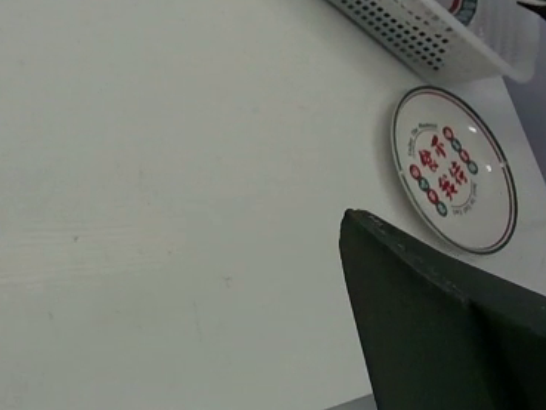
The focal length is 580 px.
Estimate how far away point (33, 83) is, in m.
0.440
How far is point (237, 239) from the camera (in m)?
0.481
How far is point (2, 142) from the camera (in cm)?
41.1
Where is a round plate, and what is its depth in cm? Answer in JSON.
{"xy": [453, 167], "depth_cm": 65.8}
